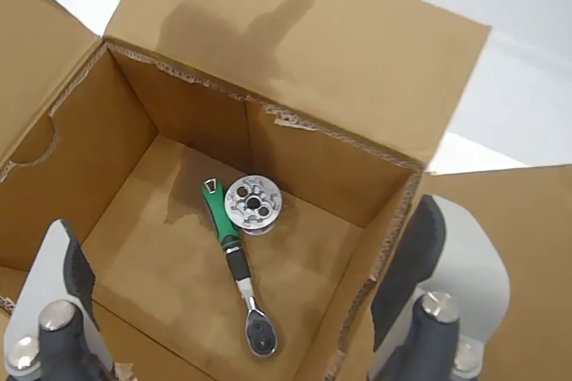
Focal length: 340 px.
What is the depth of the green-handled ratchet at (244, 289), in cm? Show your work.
Physical span ≈ 19.6 cm
Edge pixels: (205, 181), (268, 356)
Apparent span = √((268 − 205)² + (356 − 181)²) = 186 px
Depth = focal length × physical span ÷ apparent span = 340 × 19.6 ÷ 186 = 35.8 cm
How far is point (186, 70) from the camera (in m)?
0.291
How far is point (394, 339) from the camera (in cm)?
7.7
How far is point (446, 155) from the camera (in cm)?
41.0
